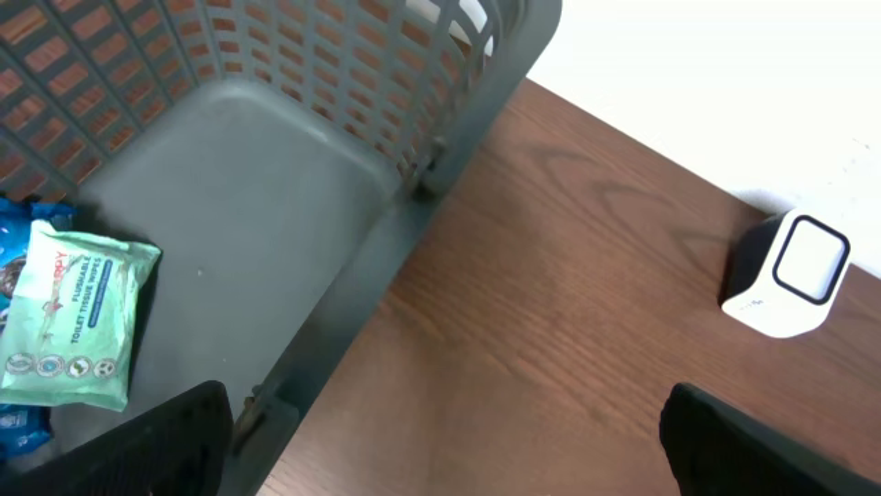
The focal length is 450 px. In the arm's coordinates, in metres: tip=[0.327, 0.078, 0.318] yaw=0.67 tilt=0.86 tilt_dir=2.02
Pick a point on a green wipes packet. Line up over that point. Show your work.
Green wipes packet: pixel (76, 324)
Where the gripper would land: (349, 420)
Error right in the image ~ -0.197 m
Error up in the image ~ 0.059 m
Image right, in the arm's axes = (cos(yaw), sin(yaw)) = (cos(0.67), sin(0.67)) = (0.784, 0.621)
Image up, in the arm's axes = (-sin(yaw), cos(yaw)) = (-0.621, 0.784)
Move = error right * image right + error up * image up = -0.197 * (0.784, 0.621) + 0.059 * (-0.621, 0.784) = (-0.191, -0.076) m
Goal = tip + move = (0.327, 0.078) + (-0.191, -0.076) = (0.136, 0.002) m
Length of the move = sqrt((-0.191)**2 + (-0.076)**2) = 0.206 m
Already lined up (within 0.02 m)? 0.206 >= 0.02, so no
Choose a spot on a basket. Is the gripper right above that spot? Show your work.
Basket: pixel (248, 164)
Where the gripper would land: (349, 420)
Error right in the image ~ -0.116 m
Error up in the image ~ 0.224 m
Image right, in the arm's axes = (cos(yaw), sin(yaw)) = (cos(0.67), sin(0.67)) = (0.784, 0.621)
Image up, in the arm's axes = (-sin(yaw), cos(yaw)) = (-0.621, 0.784)
Move = error right * image right + error up * image up = -0.116 * (0.784, 0.621) + 0.224 * (-0.621, 0.784) = (-0.230, 0.104) m
Goal = tip + move = (0.327, 0.078) + (-0.230, 0.104) = (0.097, 0.182) m
Length of the move = sqrt((-0.230)**2 + 0.104**2) = 0.252 m
Lined up (within 0.02 m)? 0.252 >= 0.02, so no
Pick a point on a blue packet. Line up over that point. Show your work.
Blue packet: pixel (14, 241)
Where the gripper would land: (349, 420)
Error right in the image ~ -0.246 m
Error up in the image ~ 0.113 m
Image right, in the arm's axes = (cos(yaw), sin(yaw)) = (cos(0.67), sin(0.67)) = (0.784, 0.621)
Image up, in the arm's axes = (-sin(yaw), cos(yaw)) = (-0.621, 0.784)
Move = error right * image right + error up * image up = -0.246 * (0.784, 0.621) + 0.113 * (-0.621, 0.784) = (-0.263, -0.064) m
Goal = tip + move = (0.327, 0.078) + (-0.263, -0.064) = (0.064, 0.014) m
Length of the move = sqrt((-0.263)**2 + (-0.064)**2) = 0.271 m
Already lined up (within 0.02 m)? 0.271 >= 0.02, so no
